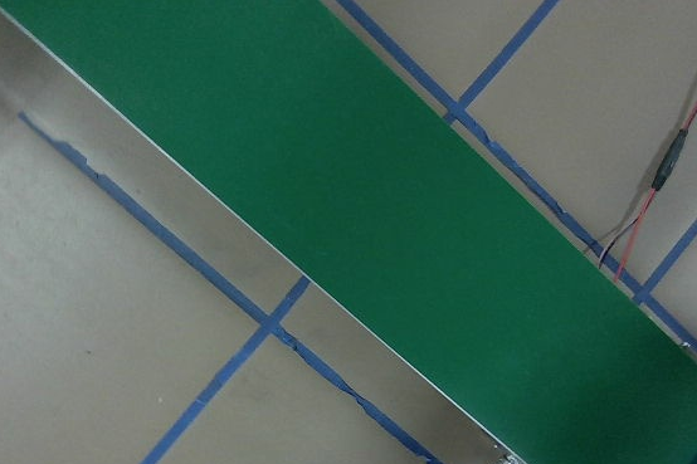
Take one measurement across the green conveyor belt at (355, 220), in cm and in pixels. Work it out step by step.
Actual span: about 14.3 cm
Edges: (309, 274), (441, 122)
Span in pixels = sqrt((441 - 309)^2 + (274 - 122)^2) = 201 px
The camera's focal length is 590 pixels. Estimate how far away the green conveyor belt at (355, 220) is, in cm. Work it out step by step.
Depth = focal length * actual span / span in pixels = 590 * 14.3 / 201 = 42.0 cm
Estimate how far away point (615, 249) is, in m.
0.515
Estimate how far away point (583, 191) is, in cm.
50.8
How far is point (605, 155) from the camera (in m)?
0.509
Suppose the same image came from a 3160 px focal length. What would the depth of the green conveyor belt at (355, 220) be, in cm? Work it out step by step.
Depth = focal length * actual span / span in pixels = 3160 * 14.3 / 201 = 224.8 cm
